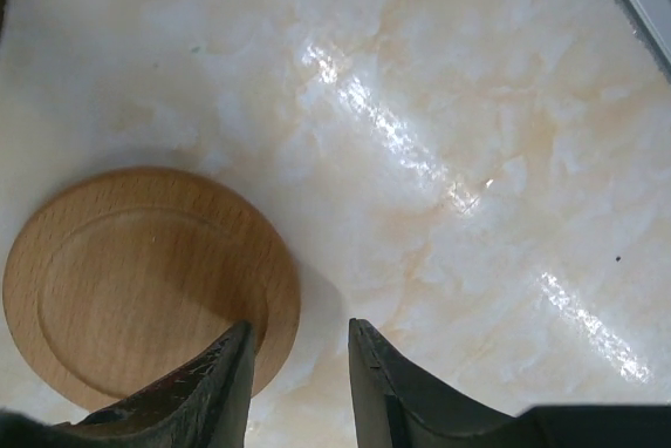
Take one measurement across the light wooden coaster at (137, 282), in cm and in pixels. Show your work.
Physical span ≈ 9.0 cm
Edge pixels: (2, 300), (297, 272)
Span in pixels = √((297 − 2)² + (300 − 272)²) = 296 px
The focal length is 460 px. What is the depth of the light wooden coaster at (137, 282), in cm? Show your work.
Depth = focal length × physical span / span in pixels = 460 × 9.0 / 296 = 14.0 cm
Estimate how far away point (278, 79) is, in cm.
12.9
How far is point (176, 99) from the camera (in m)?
0.13
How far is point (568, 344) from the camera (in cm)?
17.8
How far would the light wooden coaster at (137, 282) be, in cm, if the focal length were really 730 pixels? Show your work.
Depth = focal length × physical span / span in pixels = 730 × 9.0 / 296 = 22.2 cm
